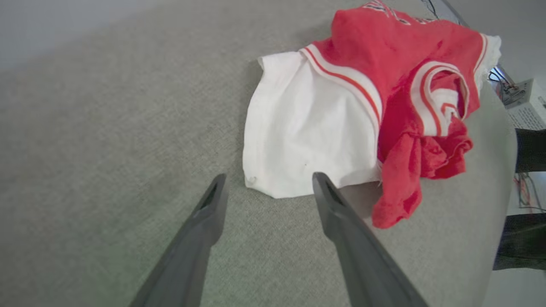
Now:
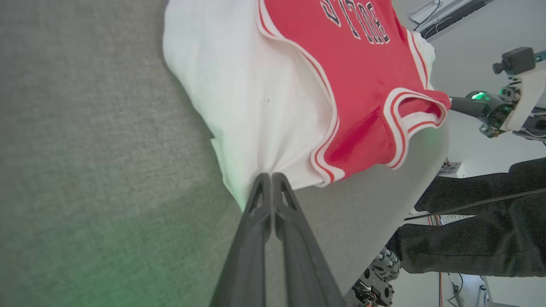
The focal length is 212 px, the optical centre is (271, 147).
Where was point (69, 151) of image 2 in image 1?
out of view
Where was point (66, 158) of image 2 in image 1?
out of view
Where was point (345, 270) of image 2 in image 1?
out of view
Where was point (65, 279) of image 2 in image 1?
out of view
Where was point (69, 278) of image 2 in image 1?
out of view
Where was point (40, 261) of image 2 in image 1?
out of view
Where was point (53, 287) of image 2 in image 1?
out of view
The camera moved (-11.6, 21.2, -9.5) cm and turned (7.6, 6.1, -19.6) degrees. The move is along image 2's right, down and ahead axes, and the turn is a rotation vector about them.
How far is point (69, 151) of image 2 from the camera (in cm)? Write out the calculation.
In image 1: out of view, so can't triangulate
Estimated depth: about 9.3 cm
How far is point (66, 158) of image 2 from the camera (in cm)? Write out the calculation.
In image 1: out of view, so can't triangulate
Estimated depth: about 9.2 cm
